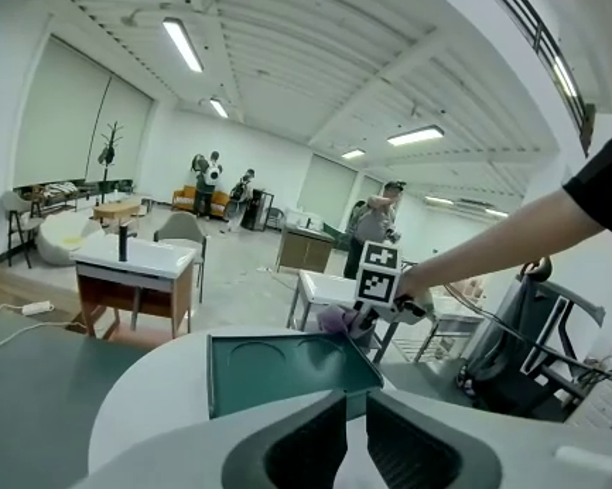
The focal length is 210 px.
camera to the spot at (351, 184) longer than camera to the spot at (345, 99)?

yes

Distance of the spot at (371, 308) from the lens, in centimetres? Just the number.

34

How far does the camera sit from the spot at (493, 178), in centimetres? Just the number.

286

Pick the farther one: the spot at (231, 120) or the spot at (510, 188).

spot at (231, 120)

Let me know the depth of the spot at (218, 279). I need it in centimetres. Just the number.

270

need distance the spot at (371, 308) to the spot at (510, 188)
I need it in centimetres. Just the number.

449

